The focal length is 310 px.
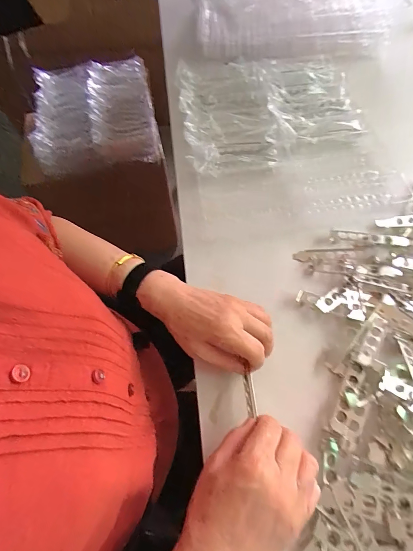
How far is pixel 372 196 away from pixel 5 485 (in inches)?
22.88

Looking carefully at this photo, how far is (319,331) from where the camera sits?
41.8cm

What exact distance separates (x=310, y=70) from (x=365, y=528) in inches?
29.88

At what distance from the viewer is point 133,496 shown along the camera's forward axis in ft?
0.972

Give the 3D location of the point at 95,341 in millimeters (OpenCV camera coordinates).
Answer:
(-98, 58, 277)

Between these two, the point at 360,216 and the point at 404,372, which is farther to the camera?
the point at 360,216

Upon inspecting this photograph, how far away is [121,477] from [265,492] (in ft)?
0.390

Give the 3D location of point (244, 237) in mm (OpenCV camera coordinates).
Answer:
(59, -60, 493)

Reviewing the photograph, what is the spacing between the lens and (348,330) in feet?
1.351

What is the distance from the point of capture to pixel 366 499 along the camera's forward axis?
0.318 m

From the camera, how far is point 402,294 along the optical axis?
43.3 cm

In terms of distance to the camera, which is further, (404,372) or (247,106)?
(247,106)

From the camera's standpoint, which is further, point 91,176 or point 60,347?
point 91,176

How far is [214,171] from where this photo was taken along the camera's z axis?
21.15 inches

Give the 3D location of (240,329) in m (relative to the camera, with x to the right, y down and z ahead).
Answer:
(0.038, 0.061, 0.349)

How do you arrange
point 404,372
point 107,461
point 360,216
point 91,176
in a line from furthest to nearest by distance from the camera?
point 91,176
point 360,216
point 404,372
point 107,461

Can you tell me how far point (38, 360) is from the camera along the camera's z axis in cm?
23.2

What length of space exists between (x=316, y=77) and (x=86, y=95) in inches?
25.79

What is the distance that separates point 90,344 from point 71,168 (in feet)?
2.400

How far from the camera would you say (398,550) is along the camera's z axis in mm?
301

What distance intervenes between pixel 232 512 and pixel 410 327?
1.027 feet

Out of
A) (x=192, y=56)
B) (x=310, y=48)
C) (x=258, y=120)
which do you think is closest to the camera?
(x=258, y=120)

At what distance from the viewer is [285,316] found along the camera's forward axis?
0.436 metres
